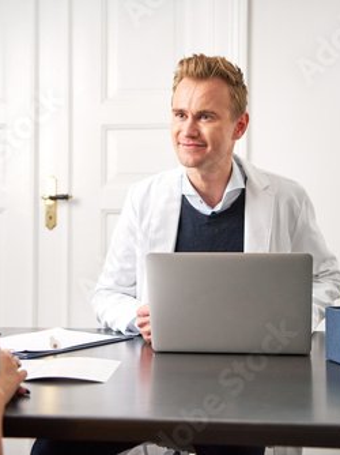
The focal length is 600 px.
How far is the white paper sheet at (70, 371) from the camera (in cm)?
111.5
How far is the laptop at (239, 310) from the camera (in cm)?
125.1
